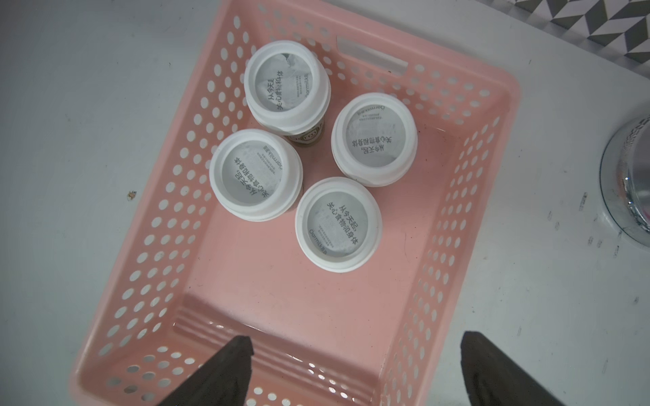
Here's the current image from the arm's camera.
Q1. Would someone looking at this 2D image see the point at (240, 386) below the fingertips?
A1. Yes.

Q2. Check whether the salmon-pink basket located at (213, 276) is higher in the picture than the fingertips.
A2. Yes.

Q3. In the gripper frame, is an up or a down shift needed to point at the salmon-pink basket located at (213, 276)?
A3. It's down in the gripper's frame.

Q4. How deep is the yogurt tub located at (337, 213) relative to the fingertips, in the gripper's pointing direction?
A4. 4.1 inches in the pointing direction.

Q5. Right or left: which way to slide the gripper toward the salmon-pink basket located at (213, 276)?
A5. For the salmon-pink basket located at (213, 276), it's left.

